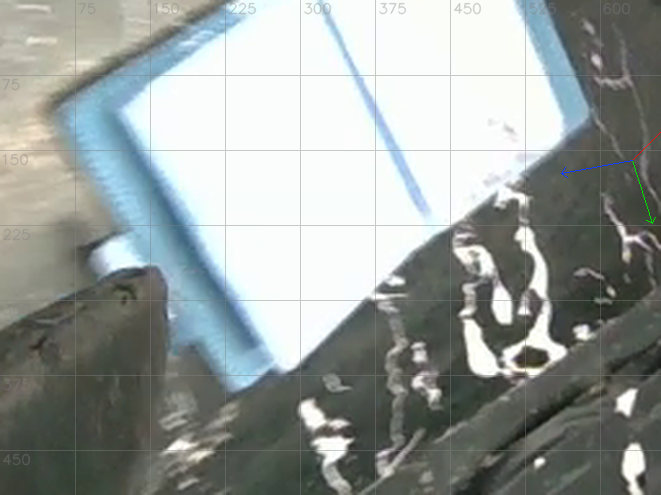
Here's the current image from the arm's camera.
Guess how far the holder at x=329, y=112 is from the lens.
0.349 metres
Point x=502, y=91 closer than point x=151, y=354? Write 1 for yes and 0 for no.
0
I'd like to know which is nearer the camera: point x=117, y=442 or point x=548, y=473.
point x=117, y=442
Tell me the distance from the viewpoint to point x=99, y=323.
0.134 metres
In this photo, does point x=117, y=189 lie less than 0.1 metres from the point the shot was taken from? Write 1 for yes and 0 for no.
0
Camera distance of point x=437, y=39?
0.361 metres
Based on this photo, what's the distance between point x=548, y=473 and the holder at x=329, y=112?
0.188 metres
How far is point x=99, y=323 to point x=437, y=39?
0.247 metres
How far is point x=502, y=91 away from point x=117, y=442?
0.261 metres
